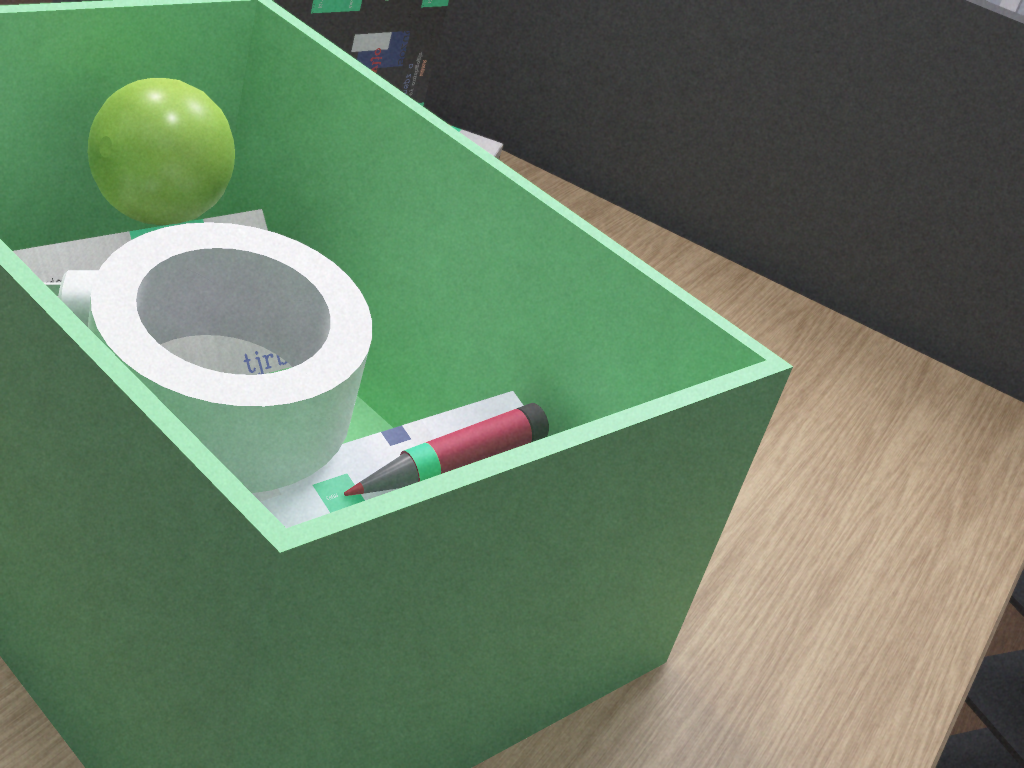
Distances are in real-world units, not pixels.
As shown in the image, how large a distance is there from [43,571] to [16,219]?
0.280m

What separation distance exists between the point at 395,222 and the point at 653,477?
9.56 inches

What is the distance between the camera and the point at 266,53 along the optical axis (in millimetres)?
801

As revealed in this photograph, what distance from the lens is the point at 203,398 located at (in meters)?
0.543

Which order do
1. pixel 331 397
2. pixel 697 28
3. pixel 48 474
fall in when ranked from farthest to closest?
pixel 697 28 → pixel 331 397 → pixel 48 474

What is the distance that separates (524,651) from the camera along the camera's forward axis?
58.5 centimetres

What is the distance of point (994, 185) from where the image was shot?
0.988m

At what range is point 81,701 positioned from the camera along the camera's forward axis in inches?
21.76

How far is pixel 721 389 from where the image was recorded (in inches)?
22.78

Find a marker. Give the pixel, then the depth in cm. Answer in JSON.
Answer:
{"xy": [458, 449], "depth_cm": 62.2}

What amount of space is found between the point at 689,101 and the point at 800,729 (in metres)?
0.531

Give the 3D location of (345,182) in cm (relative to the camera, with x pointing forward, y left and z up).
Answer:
(77.7, 8.7, 10.6)

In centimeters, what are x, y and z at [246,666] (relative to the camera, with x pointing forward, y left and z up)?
(46.2, 8.3, -8.8)

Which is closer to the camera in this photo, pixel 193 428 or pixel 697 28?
pixel 193 428

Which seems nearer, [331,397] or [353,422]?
[331,397]

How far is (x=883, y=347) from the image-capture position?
3.379ft

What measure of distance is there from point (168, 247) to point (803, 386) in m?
0.484

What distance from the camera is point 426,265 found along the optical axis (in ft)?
2.447
